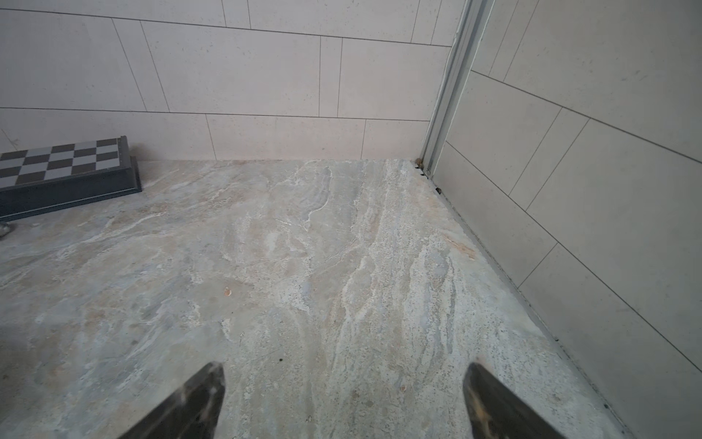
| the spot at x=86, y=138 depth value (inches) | 17.8 |
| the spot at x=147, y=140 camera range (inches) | 18.5 |
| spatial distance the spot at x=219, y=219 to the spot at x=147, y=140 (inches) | 10.5 |
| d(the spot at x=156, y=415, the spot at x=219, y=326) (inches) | 7.6 |
